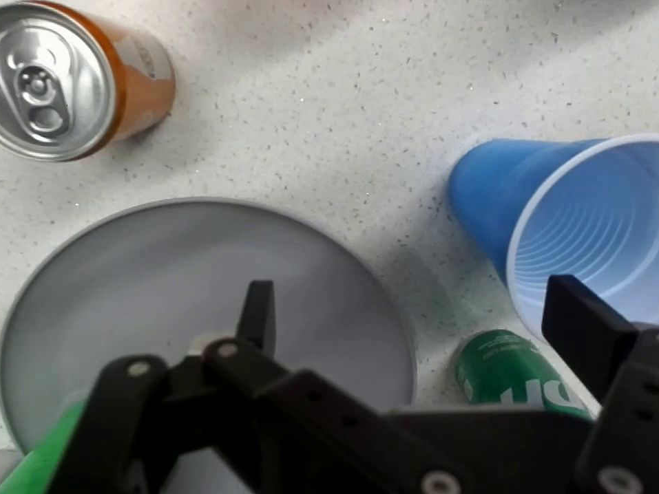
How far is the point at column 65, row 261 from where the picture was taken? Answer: About 29.4 cm.
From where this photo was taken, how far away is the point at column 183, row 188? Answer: About 29.2 cm.
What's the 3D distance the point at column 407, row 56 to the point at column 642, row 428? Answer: About 23.9 cm.
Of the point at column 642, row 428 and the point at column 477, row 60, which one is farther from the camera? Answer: The point at column 477, row 60.
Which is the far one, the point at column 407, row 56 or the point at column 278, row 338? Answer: The point at column 278, row 338.
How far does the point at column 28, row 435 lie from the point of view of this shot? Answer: About 32.3 cm.
